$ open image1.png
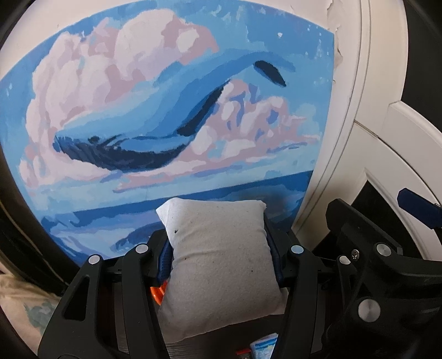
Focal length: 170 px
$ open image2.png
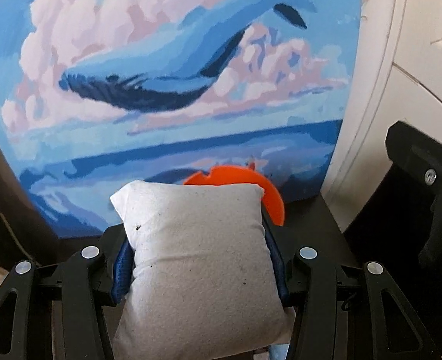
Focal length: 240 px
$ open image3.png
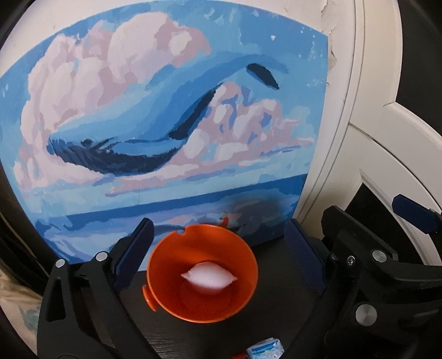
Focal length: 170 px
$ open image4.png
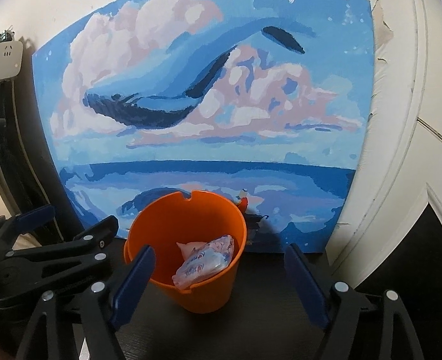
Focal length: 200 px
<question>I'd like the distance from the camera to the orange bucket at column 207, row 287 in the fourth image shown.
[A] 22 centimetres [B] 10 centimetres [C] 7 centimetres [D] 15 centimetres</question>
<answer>[D] 15 centimetres</answer>
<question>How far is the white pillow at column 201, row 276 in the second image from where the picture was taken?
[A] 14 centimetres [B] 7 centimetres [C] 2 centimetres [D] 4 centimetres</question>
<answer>[B] 7 centimetres</answer>
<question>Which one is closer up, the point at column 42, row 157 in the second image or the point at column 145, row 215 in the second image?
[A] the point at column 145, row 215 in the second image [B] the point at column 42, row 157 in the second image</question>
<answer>[A] the point at column 145, row 215 in the second image</answer>
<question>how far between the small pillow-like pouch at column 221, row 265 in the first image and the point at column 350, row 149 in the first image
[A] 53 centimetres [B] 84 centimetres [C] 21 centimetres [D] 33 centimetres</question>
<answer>[D] 33 centimetres</answer>
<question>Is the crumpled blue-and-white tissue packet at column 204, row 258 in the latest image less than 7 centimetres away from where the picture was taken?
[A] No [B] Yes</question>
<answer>[A] No</answer>
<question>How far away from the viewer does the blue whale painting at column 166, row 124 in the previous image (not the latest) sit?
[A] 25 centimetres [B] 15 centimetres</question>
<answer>[B] 15 centimetres</answer>
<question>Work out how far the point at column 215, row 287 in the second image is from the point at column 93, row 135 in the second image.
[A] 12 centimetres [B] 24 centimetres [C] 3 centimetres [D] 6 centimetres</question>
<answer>[B] 24 centimetres</answer>
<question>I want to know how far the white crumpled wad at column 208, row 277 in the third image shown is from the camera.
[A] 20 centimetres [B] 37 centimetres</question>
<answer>[A] 20 centimetres</answer>
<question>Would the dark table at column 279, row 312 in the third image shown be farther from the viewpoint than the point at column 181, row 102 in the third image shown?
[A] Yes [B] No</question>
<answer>[A] Yes</answer>
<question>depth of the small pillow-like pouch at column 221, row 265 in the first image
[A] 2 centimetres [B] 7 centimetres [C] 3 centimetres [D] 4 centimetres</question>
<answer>[B] 7 centimetres</answer>
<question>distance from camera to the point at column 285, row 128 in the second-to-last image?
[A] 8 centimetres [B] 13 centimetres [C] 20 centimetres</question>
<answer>[C] 20 centimetres</answer>
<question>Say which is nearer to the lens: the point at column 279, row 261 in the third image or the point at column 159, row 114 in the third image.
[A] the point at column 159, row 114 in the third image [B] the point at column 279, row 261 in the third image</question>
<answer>[A] the point at column 159, row 114 in the third image</answer>
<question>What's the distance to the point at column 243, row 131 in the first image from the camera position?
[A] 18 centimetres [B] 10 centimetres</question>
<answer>[A] 18 centimetres</answer>
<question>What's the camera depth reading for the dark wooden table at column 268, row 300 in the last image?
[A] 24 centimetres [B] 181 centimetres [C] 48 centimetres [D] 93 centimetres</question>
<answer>[A] 24 centimetres</answer>
